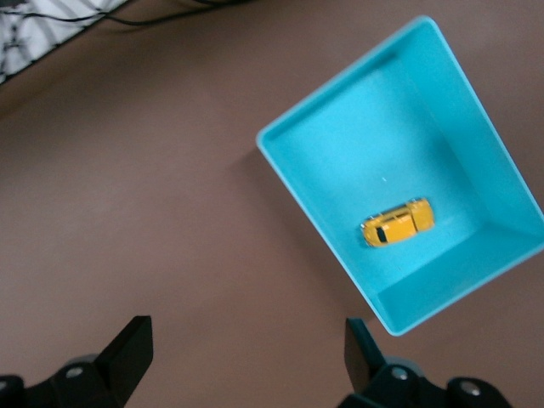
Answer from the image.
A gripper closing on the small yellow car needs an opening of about 5.0 cm.
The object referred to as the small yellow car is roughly 10.7 cm long.
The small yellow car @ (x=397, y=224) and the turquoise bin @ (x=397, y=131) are 14.0 cm apart.
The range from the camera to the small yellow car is 48.3 cm.
